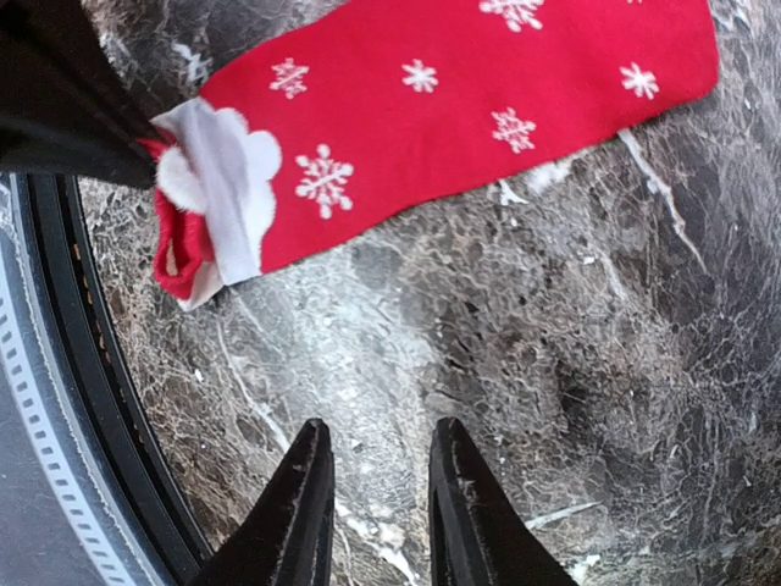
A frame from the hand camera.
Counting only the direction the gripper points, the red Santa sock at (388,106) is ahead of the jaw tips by 0.09 m.
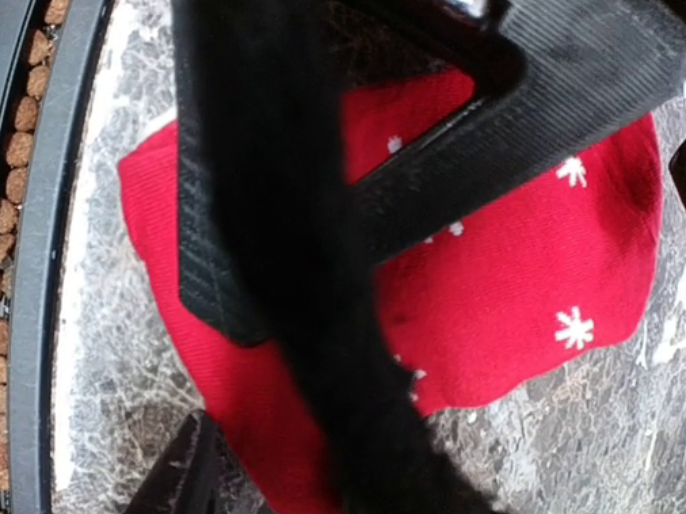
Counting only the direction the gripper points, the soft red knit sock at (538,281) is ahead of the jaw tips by 0.04 m.
